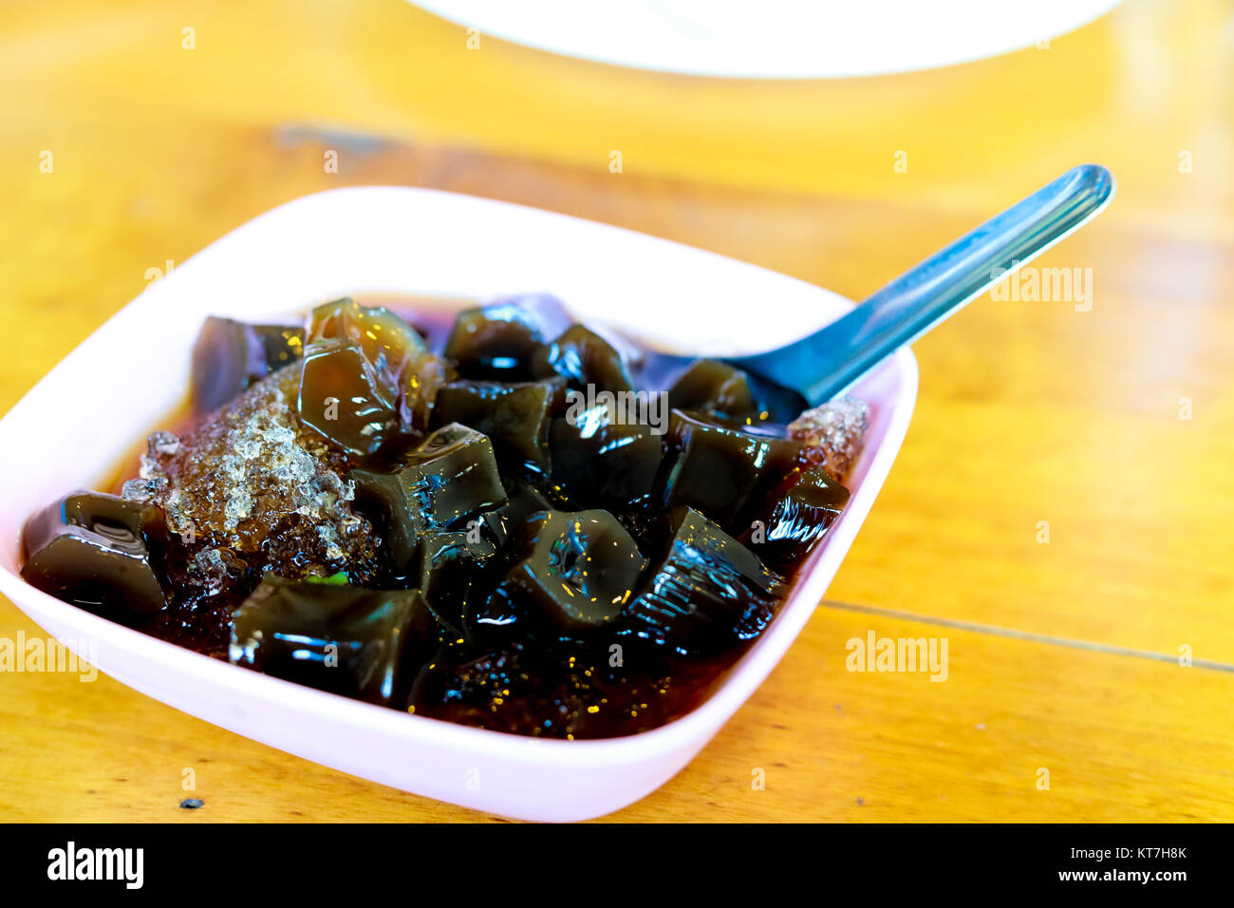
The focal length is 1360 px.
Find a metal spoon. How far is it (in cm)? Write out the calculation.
Location: (918, 294)
Endpoints: (659, 376), (1111, 183)
Apparent span = √((1111 - 659)² + (376 - 183)²) = 491 px
Real span ≈ 8.1 cm
Distance from the camera = focal length × real span / apparent span = 1360 × 8.1 / 491 = 22.4 cm
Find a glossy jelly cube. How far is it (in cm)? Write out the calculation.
Location: (334, 636)
Endpoints: (233, 624), (436, 646)
Apparent span = √((436 - 233)² + (646 - 624)²) = 204 px
Real span ≈ 2.5 cm
Distance from the camera = focal length × real span / apparent span = 1360 × 2.5 / 204 = 16.7 cm
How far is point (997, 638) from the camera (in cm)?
21.5
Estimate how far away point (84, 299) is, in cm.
26.9
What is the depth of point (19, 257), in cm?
27.8
